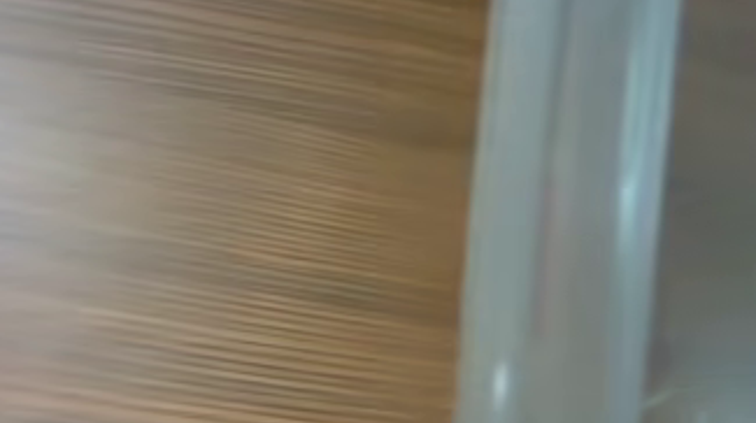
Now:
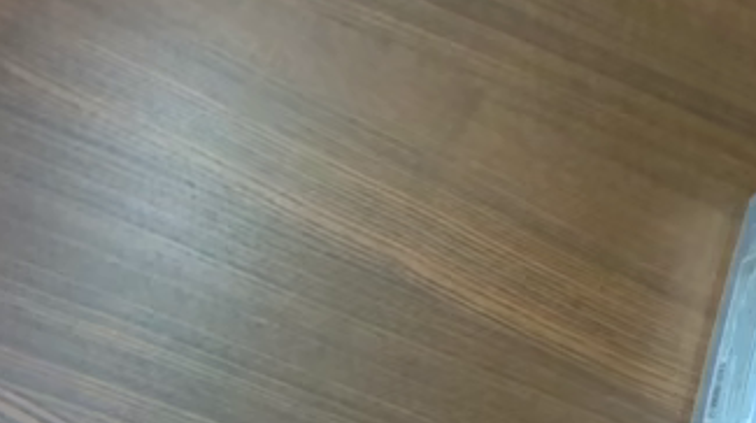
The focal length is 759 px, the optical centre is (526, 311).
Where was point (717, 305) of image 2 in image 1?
[454, 310]
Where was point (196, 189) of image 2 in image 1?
out of view
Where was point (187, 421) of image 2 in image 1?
out of view
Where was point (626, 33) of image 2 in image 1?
out of view
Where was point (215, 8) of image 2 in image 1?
out of view
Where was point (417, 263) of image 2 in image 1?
out of view
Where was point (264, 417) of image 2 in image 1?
out of view
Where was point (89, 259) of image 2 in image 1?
out of view
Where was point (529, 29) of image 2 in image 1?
out of view
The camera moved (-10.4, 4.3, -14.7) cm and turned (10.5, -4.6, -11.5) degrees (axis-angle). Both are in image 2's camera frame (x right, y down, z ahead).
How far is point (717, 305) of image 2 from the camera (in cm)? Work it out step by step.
Match in image 1: (454, 310)
Lens distortion: small
Without the rotation = (454, 310) rotated by (-10.5, 4.6, 11.5) degrees = (502, 441)
Shift in x = 502 - 717 = -215 px
Pixels from centre = 502 - 526 = -24 px
Depth = (focal length * move right - pixels from centre * move ahead) / shift = (759 * (-10.4) - (-24) * (-14.7)) / (-215) = (-7893.6 - 352.8) / (-215) = -8246.4 / (-215) = 38.4 cm
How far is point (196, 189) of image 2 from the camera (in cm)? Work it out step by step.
Match in image 1: out of view, so can't triangulate
Estimated depth ~ 34.9 cm
